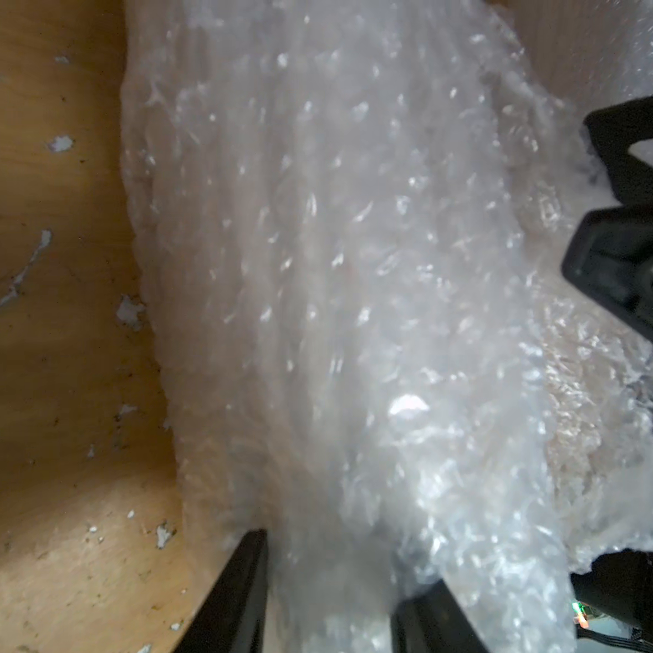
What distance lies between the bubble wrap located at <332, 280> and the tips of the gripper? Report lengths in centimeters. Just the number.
6.5
